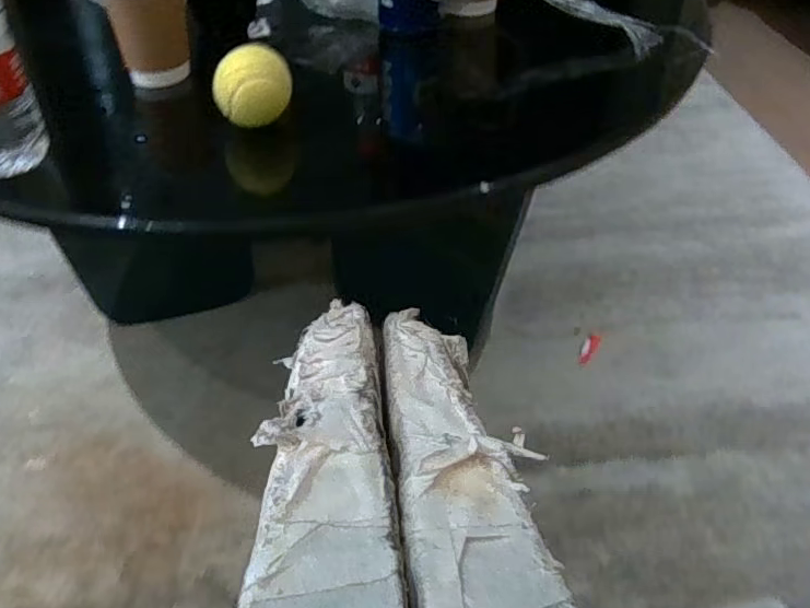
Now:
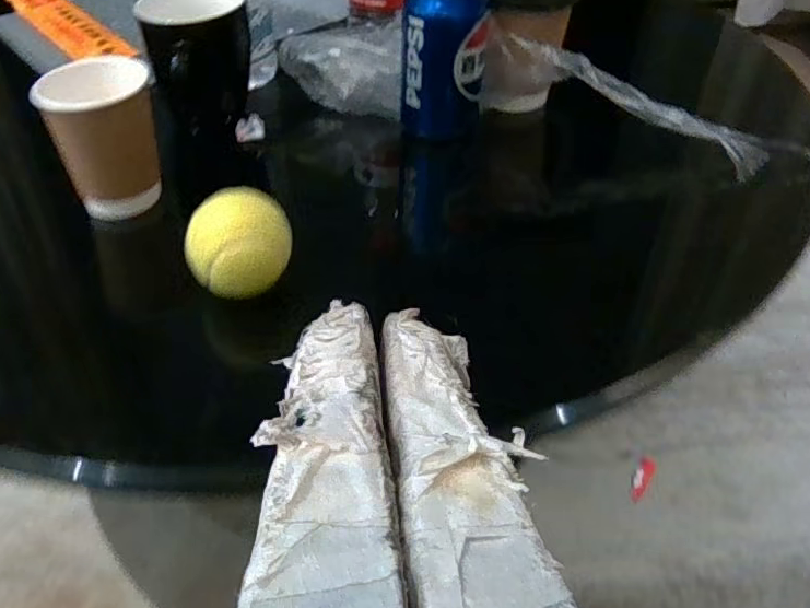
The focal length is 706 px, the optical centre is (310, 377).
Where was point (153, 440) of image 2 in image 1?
[192, 206]
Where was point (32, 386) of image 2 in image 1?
[101, 182]
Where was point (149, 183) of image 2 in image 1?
[180, 60]
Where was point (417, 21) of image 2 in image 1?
out of view
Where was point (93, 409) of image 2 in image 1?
[147, 192]
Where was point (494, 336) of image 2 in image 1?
[438, 147]
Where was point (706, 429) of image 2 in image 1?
[646, 312]
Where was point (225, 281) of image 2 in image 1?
[242, 111]
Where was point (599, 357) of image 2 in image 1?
[513, 157]
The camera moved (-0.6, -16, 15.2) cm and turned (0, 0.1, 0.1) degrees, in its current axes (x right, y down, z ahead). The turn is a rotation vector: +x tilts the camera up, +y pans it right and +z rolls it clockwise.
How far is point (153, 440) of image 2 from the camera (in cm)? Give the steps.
In image 1: (192, 206)
Lens distortion: small
Without the rotation = (192, 206) rotated by (0, -0.1, -0.1) degrees = (190, 206)
Parallax in y = 206 − 440 = -234 px
Pixels from centre = 206 − 377 = -171 px
Depth = (focal length × move down − pixels from centre × move ahead) / parallax = (706 × (-16) − (-171) × 15.2) / (-234) = (-11296 − (-2599.2)) / (-234) = -8696.8 / (-234) = 37.2 cm
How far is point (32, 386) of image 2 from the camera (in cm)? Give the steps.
In image 1: (101, 182)
Lens distortion: small
Without the rotation = (101, 182) rotated by (0, -0.1, -0.1) degrees = (99, 182)
Parallax in y = 182 − 386 = -204 px
Pixels from centre = 182 − 377 = -195 px
Depth = (focal length × move down − pixels from centre × move ahead) / parallax = (706 × (-16) − (-195) × 15.2) / (-204) = (-11296 − (-2964)) / (-204) = -8332 / (-204) = 40.8 cm
